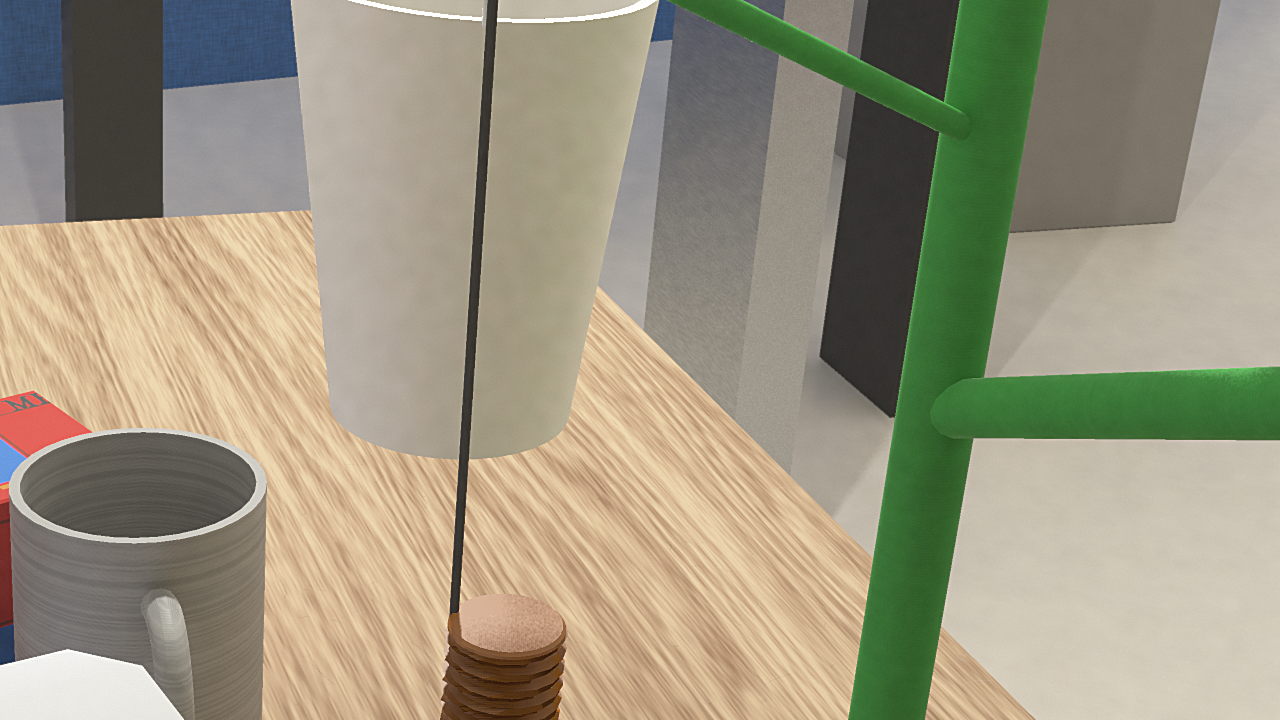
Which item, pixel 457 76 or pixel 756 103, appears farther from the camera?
pixel 756 103

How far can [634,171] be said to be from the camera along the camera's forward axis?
329.3 cm

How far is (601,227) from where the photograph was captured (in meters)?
0.484

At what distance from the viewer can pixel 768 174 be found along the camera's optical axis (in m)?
1.845

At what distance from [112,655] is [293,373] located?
351 millimetres

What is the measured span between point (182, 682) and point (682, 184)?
4.929ft

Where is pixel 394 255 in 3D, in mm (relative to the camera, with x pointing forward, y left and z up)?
(466, 56, 24)

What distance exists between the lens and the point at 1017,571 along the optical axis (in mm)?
2165

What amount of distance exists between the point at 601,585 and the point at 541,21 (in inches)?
14.00

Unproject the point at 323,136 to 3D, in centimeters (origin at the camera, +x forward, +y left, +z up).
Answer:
(46.5, 7.2, 5.1)

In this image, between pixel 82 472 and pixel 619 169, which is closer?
pixel 619 169

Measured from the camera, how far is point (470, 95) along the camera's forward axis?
17.47 inches

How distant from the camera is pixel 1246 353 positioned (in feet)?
9.200

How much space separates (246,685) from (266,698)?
7.7 cm

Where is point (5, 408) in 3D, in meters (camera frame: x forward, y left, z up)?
(0.670, 0.209, -0.016)

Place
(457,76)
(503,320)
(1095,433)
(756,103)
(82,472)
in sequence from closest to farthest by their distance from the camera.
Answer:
(1095,433) → (457,76) → (503,320) → (82,472) → (756,103)

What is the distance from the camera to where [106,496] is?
2.022ft

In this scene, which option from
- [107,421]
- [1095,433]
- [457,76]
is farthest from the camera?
[107,421]

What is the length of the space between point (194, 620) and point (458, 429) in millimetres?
128

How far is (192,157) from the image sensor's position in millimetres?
3157

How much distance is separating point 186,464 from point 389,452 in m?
0.230

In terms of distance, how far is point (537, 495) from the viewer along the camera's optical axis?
0.820 meters

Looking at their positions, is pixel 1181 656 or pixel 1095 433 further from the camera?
pixel 1181 656
